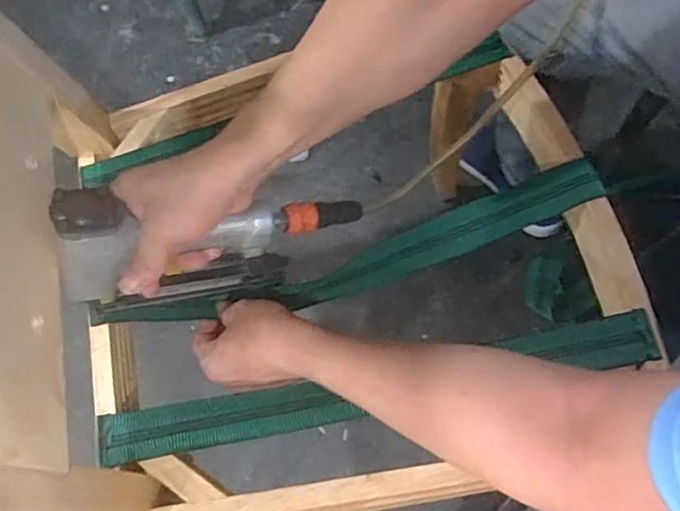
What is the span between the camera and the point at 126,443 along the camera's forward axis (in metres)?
0.501

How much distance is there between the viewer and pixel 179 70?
1.240m

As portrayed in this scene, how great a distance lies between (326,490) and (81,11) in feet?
4.065

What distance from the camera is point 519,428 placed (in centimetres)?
38.1

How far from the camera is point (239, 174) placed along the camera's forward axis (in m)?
0.452

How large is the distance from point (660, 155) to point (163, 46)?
964 mm

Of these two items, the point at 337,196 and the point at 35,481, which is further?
the point at 337,196

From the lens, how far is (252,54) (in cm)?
125.4

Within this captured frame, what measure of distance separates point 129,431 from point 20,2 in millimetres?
1144

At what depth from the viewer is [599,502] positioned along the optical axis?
1.107 ft

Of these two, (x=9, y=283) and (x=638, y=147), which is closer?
(x=9, y=283)

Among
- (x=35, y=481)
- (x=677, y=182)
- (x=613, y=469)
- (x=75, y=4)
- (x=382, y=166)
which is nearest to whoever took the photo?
(x=613, y=469)

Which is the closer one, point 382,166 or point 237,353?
point 237,353

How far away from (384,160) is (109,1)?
747mm

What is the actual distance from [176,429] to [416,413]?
0.689 ft

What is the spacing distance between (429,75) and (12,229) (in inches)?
12.54

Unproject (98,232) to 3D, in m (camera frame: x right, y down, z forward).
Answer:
(-0.175, -0.016, 0.441)

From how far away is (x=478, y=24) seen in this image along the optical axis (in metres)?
0.413

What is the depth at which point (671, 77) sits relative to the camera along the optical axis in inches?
22.22

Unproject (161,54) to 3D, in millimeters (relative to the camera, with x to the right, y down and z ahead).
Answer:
(-365, -411, 1249)

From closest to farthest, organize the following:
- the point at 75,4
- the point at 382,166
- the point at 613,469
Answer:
the point at 613,469, the point at 382,166, the point at 75,4

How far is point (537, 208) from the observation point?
22.70 inches

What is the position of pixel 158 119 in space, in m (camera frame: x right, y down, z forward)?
(-0.195, -0.146, 0.653)
